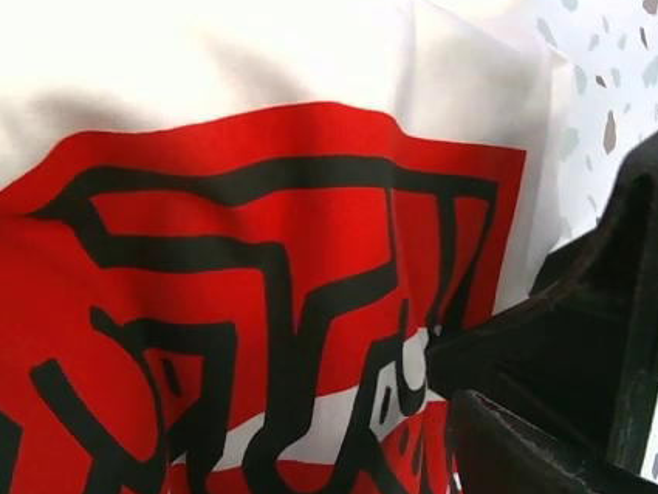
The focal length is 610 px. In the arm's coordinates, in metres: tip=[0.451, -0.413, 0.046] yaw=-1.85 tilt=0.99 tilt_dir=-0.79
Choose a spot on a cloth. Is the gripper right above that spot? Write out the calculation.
Cloth: pixel (150, 236)
Where the gripper would land: (273, 403)
Offset right in the picture ≈ -0.035 m
Offset up in the picture ≈ 0.039 m
Picture right, in the arm's axes = (cos(yaw), sin(yaw)) = (cos(-1.85), sin(-1.85)) = (-0.276, -0.961)
Picture up, in the arm's axes = (-sin(yaw), cos(yaw)) = (0.961, -0.276)
Move = offset right × picture right + offset up × picture up = -0.035 × (-0.276, -0.961) + 0.039 × (0.961, -0.276) = (0.047, 0.023) m
New position = tip + move = (0.451, -0.413) + (0.047, 0.023) = (0.498, -0.390) m
Length of the move = √(0.047² + 0.023²) = 0.052 m
Lined up (within 0.02 m)? 0.052 ≥ 0.02, so no
